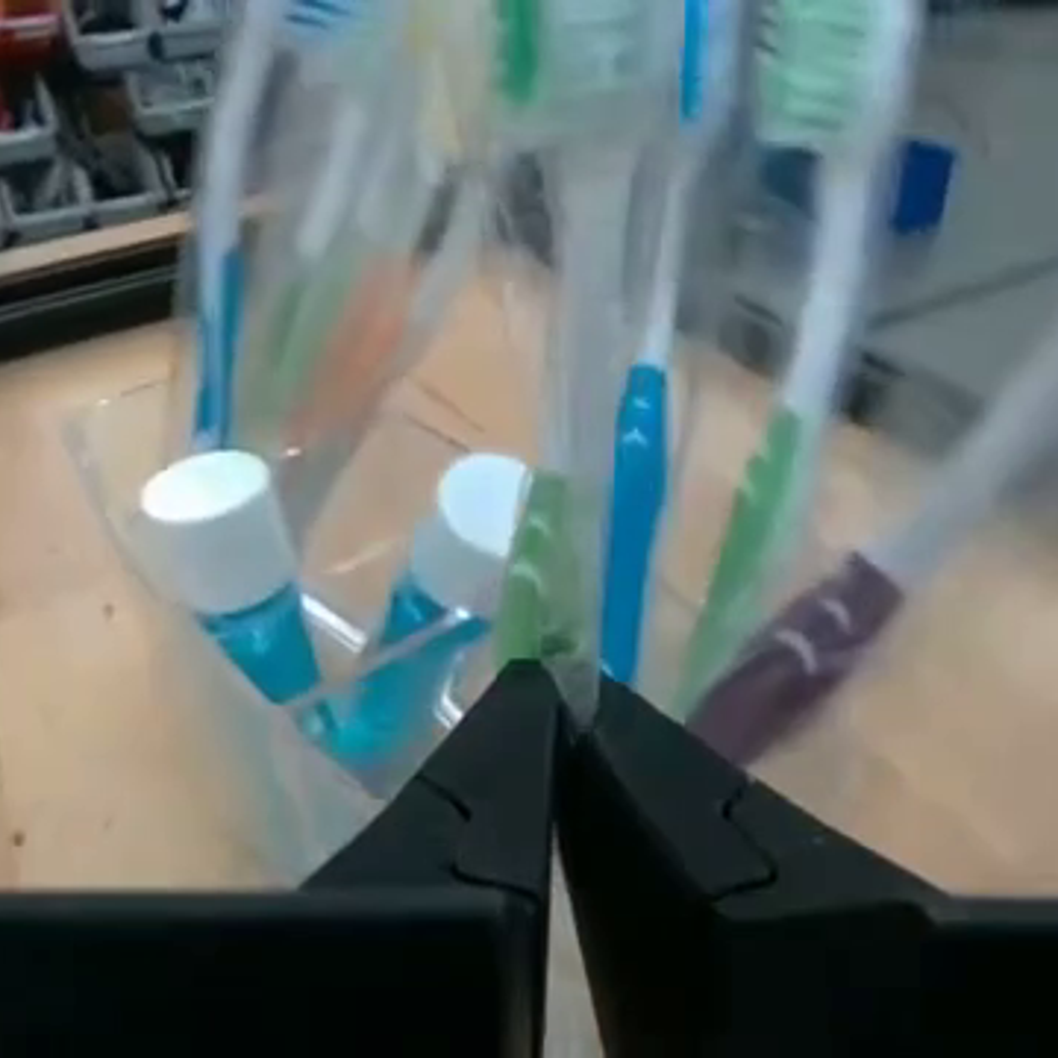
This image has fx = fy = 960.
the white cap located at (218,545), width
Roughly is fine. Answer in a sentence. The breadth of the white cap located at (218,545) is about 24 mm.
